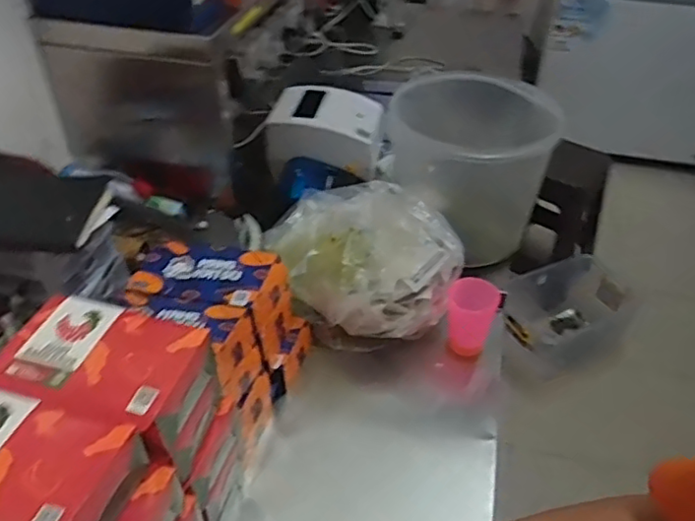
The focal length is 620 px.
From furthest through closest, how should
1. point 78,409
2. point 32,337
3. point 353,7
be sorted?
point 353,7, point 32,337, point 78,409

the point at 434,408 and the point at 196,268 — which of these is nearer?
the point at 196,268

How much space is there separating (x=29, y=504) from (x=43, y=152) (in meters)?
0.708

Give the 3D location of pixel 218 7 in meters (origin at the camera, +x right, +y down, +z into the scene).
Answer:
(-0.201, -0.394, 0.967)

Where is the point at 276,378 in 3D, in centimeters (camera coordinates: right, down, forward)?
(-10.6, 17.7, 92.3)

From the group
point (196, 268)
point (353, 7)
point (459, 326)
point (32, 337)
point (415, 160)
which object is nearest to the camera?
point (32, 337)

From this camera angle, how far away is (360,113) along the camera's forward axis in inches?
49.92

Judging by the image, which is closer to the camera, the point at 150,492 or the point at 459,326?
the point at 150,492

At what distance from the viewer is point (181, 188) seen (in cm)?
112.5

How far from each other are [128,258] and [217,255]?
0.661 feet

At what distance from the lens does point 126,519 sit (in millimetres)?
539

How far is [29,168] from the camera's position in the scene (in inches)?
37.55

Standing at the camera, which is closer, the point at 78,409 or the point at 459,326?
the point at 78,409

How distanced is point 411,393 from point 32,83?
80.4 centimetres

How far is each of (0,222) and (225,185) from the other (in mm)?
359

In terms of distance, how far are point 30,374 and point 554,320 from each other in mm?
1875

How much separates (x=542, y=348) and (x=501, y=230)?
35.10 inches

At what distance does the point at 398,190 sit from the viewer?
100.6 cm

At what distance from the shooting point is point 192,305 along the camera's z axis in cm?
78.8

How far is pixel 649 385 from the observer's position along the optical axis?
1927mm

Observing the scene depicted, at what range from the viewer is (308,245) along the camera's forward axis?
1006mm

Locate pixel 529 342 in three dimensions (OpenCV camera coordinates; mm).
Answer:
(567, 255, 1906)

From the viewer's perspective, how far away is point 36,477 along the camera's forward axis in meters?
0.492
